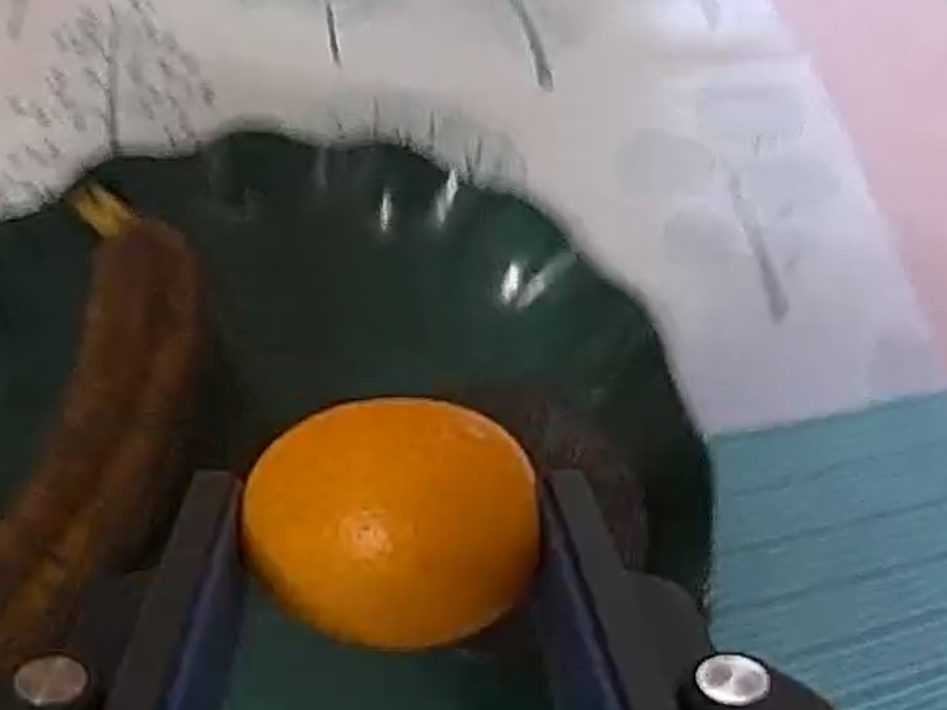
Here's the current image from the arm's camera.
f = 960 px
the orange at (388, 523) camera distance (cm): 10.4
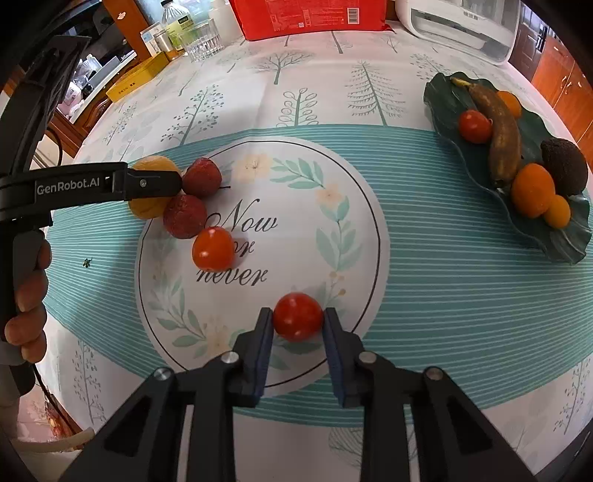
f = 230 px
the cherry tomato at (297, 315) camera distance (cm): 10.8
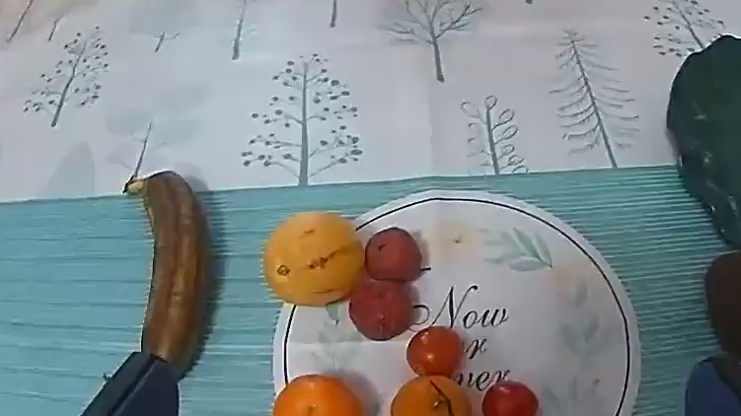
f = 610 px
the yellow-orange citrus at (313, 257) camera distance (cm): 30.5
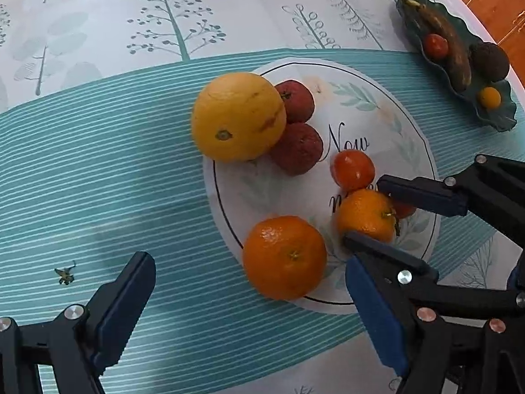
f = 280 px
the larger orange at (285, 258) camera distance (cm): 13.1
